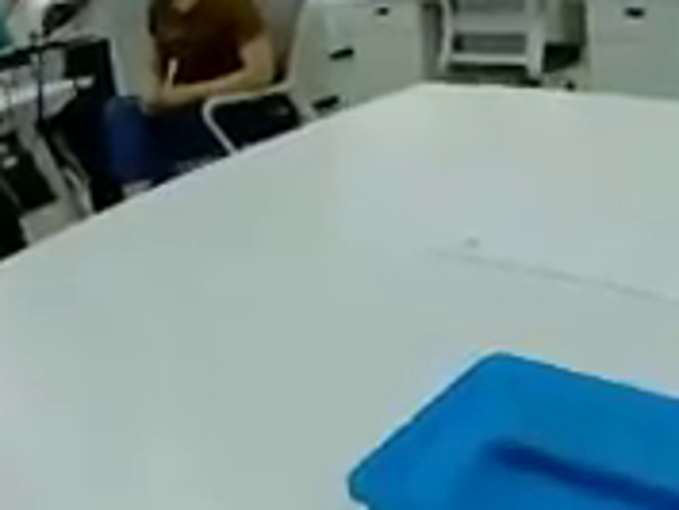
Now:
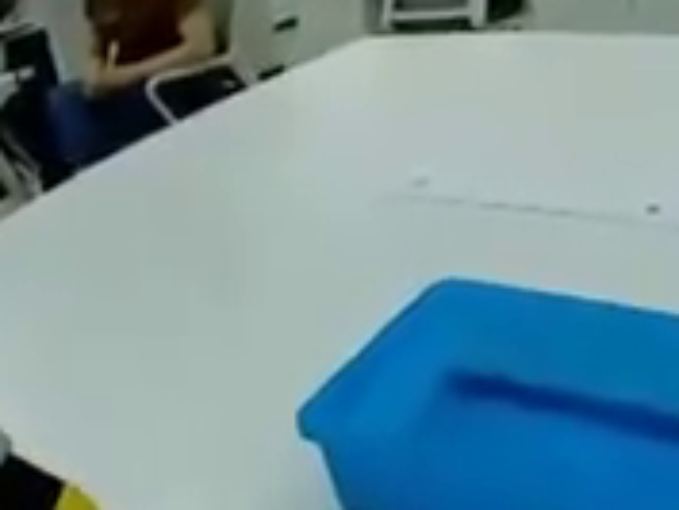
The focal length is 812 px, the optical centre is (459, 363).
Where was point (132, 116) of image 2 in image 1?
[188, 138]
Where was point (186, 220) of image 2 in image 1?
[240, 258]
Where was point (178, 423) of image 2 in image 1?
[226, 465]
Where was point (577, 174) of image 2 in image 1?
[626, 247]
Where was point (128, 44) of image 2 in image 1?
[188, 63]
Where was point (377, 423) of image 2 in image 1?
[423, 489]
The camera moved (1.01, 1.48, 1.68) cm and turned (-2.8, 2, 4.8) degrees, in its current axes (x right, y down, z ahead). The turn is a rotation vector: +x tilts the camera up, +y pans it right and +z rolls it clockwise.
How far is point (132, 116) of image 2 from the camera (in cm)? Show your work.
In image 1: (188, 138)
Lens distortion: too large to triangulate
Depth by eye ≈ 208.2 cm
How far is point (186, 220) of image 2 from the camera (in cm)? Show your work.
In image 1: (240, 258)
Lens distortion: too large to triangulate
Depth by eye ≈ 66.6 cm
